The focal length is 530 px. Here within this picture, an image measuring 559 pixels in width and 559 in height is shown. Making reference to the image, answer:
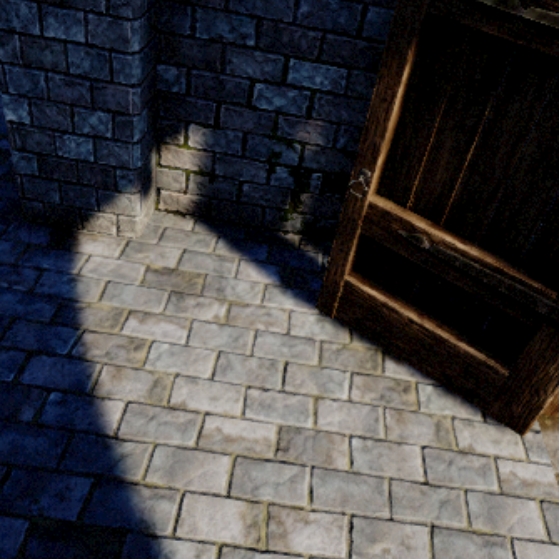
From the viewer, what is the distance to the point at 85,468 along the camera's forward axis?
8.61 ft

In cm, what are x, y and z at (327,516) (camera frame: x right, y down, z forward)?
(23, 102, 261)

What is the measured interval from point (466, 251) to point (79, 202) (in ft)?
7.87

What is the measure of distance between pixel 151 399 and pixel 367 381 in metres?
1.17

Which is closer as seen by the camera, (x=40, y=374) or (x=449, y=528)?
(x=449, y=528)

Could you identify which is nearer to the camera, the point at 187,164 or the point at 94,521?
the point at 94,521

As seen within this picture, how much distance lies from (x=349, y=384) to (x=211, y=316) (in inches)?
35.3

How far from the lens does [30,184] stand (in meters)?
3.41

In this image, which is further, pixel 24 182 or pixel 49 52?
pixel 24 182

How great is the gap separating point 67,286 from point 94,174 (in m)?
0.68

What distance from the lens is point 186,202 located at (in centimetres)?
376

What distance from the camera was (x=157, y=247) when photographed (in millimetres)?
3623

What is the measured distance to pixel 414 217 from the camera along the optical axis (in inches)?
104

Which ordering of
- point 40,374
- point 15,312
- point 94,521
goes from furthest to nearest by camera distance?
point 15,312 → point 40,374 → point 94,521

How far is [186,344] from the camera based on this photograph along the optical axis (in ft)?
10.3

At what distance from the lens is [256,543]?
8.22ft

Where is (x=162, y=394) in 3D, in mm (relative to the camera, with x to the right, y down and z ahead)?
(-584, 550, 2911)

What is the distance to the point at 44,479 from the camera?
2569 mm

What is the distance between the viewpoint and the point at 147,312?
325 centimetres

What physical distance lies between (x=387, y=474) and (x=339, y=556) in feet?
1.45

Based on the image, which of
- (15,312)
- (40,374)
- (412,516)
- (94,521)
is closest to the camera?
(94,521)

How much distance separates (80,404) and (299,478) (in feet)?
3.65

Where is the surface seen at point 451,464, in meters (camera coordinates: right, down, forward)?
(0.87, 0.90, 2.85)
